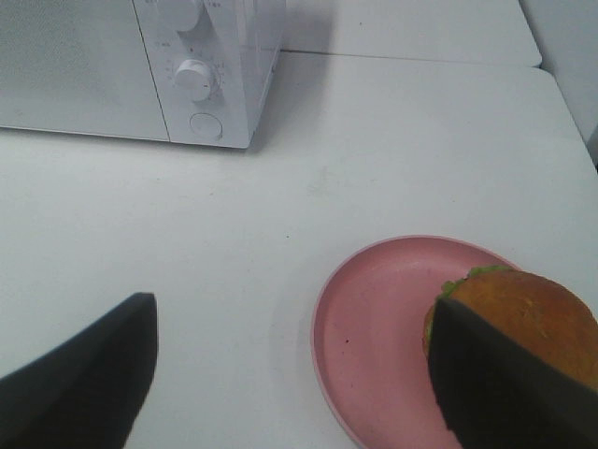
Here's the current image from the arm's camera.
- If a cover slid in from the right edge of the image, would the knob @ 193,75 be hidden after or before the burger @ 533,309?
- After.
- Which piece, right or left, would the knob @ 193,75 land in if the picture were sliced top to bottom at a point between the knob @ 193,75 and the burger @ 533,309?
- Left.
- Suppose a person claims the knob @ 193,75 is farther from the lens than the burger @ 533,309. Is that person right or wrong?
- Right.
